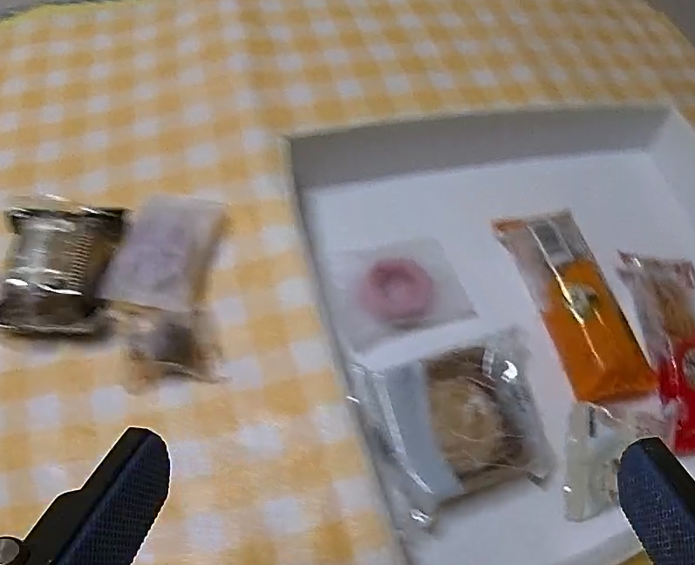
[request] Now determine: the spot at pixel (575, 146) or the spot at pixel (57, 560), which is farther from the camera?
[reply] the spot at pixel (575, 146)
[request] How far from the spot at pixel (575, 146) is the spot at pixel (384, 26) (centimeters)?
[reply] 20.2 cm
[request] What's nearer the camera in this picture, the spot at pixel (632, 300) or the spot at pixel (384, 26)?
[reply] the spot at pixel (632, 300)
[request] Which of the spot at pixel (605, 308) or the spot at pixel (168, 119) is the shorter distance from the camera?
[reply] the spot at pixel (605, 308)
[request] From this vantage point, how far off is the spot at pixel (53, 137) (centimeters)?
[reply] 39.7 cm
